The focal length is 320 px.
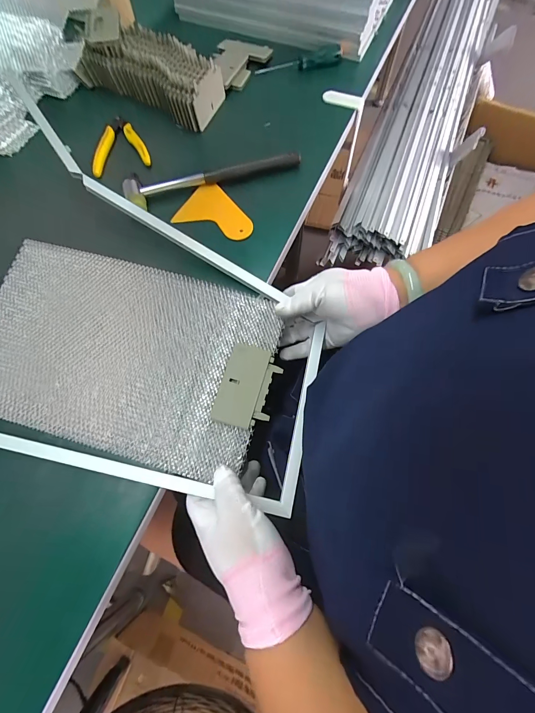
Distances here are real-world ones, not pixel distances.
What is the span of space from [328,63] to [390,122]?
20.6 cm

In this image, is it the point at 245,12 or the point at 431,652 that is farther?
the point at 245,12

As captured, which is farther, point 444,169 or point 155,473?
point 444,169

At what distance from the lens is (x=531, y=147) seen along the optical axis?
82.4 centimetres

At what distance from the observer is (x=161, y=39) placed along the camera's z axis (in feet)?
1.501

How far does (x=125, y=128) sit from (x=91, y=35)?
13.2cm

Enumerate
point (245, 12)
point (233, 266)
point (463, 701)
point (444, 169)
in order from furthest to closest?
point (444, 169) → point (245, 12) → point (233, 266) → point (463, 701)

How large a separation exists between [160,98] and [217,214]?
8.22 inches

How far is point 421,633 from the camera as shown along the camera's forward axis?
128 millimetres

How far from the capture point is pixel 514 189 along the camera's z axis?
0.782 metres

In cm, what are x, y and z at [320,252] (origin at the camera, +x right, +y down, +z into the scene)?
(19.9, -39.1, 121.2)

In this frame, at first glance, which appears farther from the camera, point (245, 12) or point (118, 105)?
point (245, 12)

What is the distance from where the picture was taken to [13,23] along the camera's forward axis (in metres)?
0.471

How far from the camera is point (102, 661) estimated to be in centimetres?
70.2

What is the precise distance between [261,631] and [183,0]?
2.789 ft

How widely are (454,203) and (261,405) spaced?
30.46 inches

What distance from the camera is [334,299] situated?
314 mm

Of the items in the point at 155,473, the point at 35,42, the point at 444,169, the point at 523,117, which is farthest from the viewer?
the point at 523,117

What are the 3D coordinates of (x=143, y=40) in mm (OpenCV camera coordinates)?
(-181, -459, 470)

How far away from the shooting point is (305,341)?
394mm

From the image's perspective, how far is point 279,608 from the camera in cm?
23.1

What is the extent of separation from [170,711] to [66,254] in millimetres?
761

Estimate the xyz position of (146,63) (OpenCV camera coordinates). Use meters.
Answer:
(-0.168, -0.407, 0.449)
